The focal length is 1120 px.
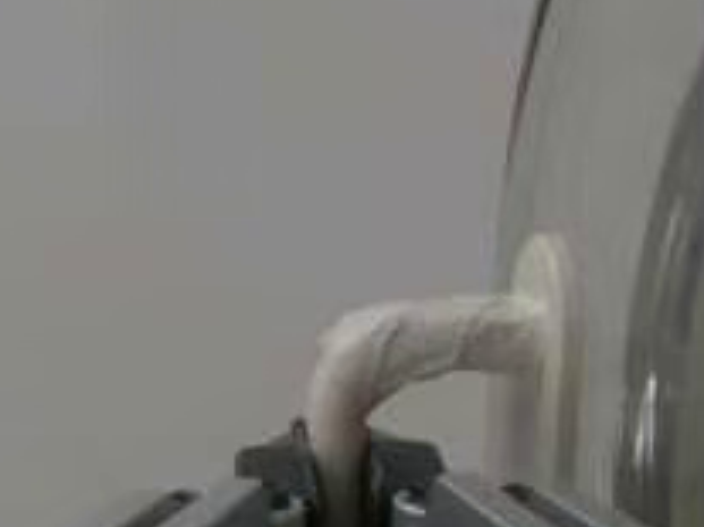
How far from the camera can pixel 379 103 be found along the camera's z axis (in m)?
0.542

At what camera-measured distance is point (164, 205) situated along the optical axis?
0.521m

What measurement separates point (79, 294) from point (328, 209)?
0.122 meters

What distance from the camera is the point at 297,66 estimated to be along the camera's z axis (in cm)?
54.1

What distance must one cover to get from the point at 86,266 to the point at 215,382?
0.262 feet

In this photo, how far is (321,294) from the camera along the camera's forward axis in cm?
52.4

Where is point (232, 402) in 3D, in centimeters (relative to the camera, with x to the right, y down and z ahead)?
(-5.5, 6.3, 51.0)

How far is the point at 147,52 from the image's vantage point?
533 millimetres

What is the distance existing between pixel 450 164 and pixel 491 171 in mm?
20

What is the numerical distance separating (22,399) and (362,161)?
19.2 cm

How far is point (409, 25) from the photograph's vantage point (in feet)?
1.809

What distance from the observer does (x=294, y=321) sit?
520 mm

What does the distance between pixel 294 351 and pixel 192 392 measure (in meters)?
0.050

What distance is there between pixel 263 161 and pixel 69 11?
120 millimetres

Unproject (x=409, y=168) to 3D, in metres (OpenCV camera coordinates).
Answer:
(0.027, -0.046, 0.538)

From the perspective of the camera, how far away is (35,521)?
0.489 m

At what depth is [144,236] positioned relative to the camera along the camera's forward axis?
1.695 feet

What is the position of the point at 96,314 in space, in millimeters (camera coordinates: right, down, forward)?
(-117, 23, 507)
